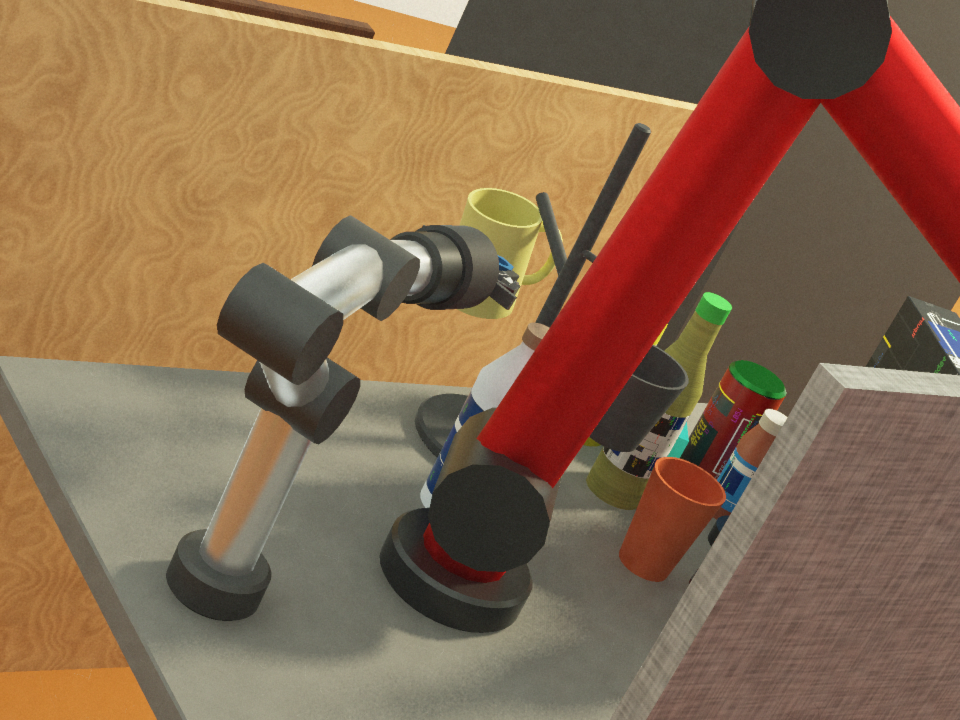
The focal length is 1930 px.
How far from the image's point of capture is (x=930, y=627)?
1079 millimetres

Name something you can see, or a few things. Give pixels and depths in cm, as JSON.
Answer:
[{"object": "bottle", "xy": [635, 467], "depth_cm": 188.6}]

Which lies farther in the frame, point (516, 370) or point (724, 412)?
point (724, 412)

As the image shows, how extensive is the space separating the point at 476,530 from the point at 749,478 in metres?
0.463

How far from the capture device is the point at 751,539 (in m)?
0.940

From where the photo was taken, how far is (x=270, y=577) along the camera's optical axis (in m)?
1.509

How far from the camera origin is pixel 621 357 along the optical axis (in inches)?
59.78

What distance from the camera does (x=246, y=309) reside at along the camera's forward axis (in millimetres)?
1286

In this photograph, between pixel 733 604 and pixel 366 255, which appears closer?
pixel 733 604

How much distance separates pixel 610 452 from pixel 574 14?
123.7 centimetres

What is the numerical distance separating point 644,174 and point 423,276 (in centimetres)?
78.4

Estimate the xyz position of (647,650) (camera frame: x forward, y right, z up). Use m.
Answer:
(1.710, 0.148, -0.257)

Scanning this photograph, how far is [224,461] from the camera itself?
168.2cm

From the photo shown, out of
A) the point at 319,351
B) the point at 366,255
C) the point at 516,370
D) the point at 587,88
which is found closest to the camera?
the point at 319,351

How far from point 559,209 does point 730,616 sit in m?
1.318

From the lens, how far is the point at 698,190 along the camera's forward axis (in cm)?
144.8

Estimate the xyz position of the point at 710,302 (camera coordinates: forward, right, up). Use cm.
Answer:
(182.5, 21.8, 5.4)

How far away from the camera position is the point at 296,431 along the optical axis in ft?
4.664
